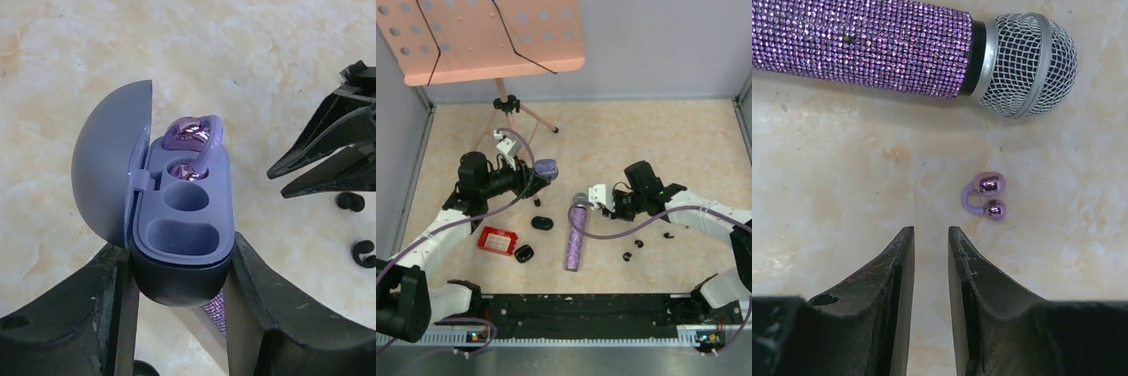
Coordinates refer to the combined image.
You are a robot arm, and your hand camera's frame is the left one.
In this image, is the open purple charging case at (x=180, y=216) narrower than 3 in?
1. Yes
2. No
1
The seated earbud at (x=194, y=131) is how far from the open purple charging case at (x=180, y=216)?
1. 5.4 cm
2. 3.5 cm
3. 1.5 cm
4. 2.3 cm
2
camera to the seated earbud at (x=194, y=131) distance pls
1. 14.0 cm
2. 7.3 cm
1
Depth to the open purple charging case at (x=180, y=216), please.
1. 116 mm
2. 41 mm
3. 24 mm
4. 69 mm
1
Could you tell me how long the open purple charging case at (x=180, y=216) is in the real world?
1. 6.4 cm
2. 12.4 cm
1
